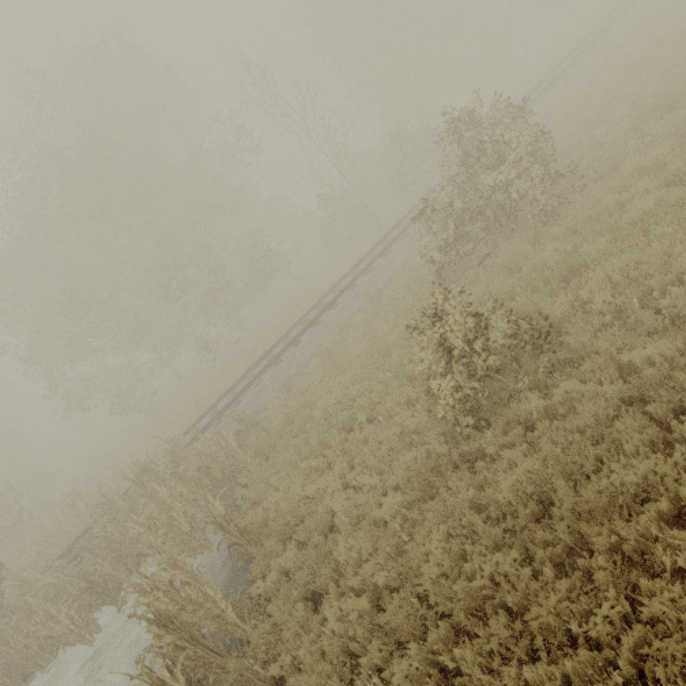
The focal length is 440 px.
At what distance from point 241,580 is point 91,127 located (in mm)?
19869

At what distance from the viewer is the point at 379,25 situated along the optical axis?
2671 cm

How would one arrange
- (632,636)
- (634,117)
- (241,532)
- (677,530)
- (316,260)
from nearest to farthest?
(632,636) < (677,530) < (241,532) < (634,117) < (316,260)

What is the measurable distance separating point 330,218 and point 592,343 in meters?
20.9

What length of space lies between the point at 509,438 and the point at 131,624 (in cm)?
1059

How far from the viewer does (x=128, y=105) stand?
2355 cm

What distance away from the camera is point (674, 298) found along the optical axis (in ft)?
21.4

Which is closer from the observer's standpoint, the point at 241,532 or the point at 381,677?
the point at 381,677

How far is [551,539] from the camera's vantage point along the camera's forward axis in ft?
16.8

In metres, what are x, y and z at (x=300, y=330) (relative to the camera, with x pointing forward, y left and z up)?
(16.96, 1.66, 0.48)

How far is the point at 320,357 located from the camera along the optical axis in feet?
46.1

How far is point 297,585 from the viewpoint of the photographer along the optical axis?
7.07 meters

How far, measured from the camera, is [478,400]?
24.3 ft

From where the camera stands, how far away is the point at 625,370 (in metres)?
6.25

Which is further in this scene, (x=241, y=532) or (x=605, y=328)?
(x=241, y=532)

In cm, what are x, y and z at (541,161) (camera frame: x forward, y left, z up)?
(1112, -505, 461)

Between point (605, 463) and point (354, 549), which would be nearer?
point (605, 463)

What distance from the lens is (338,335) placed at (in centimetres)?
1488

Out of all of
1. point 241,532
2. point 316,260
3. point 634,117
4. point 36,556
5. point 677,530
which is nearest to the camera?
point 677,530

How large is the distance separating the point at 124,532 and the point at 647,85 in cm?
2047

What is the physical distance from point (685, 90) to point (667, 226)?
6.25m

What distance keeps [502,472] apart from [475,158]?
8.80 metres
